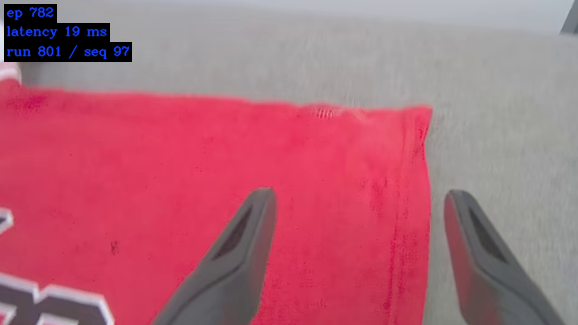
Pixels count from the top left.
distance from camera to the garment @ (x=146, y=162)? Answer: ~27.7 cm.
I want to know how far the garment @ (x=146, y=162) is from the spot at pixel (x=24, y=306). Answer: ~9.3 cm.
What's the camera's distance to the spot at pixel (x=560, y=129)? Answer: ~26.5 cm.
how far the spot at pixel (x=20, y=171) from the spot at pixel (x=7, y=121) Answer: ~4.8 cm.
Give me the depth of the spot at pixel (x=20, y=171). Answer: ~28.4 cm.
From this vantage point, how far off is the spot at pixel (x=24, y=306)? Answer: ~23.4 cm.
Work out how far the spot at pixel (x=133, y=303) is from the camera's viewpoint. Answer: ~22.8 cm.
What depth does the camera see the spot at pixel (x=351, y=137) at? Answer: ~27.1 cm.
